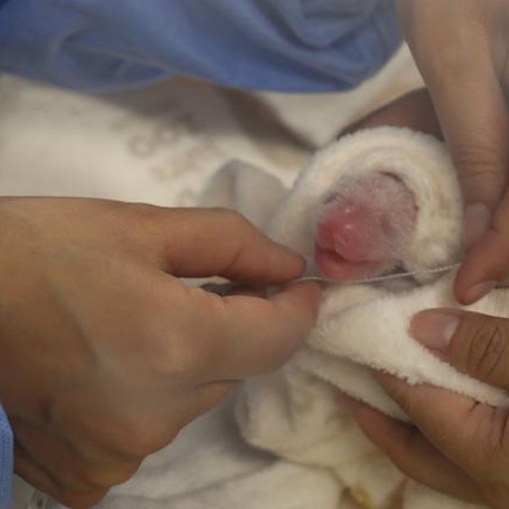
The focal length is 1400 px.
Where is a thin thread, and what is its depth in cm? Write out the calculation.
Pixel: (379, 277)
Edge pixels: (296, 281), (461, 264)
Span in the image = sqrt((461 - 296)**2 + (281 - 264)**2) = 166 px
Actual span ~ 5.6 cm
Depth = focal length * actual span / span in the image = 1400 * 5.6 / 166 = 47.2 cm
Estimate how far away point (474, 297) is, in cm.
45.8
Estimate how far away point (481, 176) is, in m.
0.461
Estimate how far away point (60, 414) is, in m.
0.430
